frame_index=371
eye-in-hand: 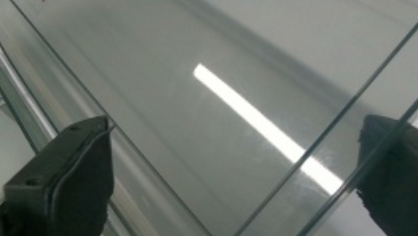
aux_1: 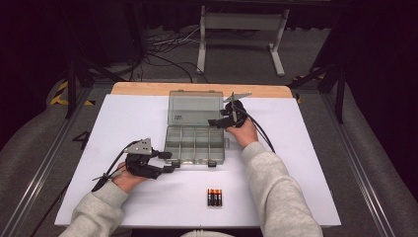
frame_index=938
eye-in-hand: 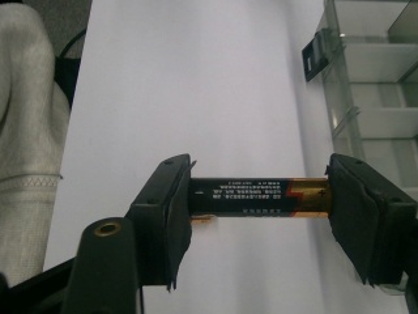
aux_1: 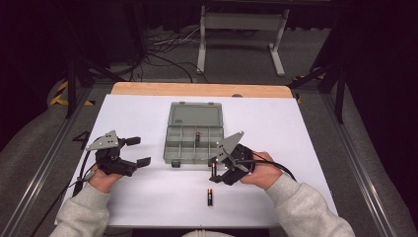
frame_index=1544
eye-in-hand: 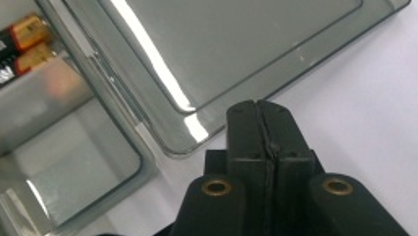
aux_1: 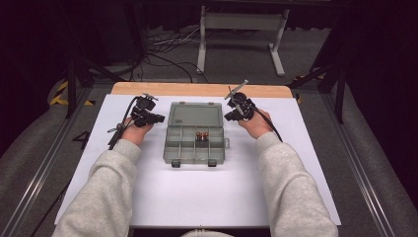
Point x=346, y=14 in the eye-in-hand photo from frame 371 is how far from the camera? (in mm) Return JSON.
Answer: {"estimate_mm": 174}
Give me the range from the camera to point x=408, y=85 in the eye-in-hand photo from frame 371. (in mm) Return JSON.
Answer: {"estimate_mm": 145}
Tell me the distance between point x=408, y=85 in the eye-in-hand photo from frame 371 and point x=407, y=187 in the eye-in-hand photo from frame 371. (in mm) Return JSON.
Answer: {"estimate_mm": 88}
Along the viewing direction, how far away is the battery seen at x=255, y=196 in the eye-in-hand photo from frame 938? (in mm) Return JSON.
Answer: {"estimate_mm": 86}
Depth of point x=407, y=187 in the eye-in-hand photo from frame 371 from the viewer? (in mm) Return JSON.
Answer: {"estimate_mm": 73}
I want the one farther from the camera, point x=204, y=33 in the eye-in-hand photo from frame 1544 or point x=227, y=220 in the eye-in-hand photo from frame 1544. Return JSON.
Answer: {"estimate": "point x=204, y=33 in the eye-in-hand photo from frame 1544"}
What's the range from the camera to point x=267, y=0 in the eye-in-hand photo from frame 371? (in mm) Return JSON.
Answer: {"estimate_mm": 189}
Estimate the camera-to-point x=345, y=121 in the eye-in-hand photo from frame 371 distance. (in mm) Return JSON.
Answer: {"estimate_mm": 139}
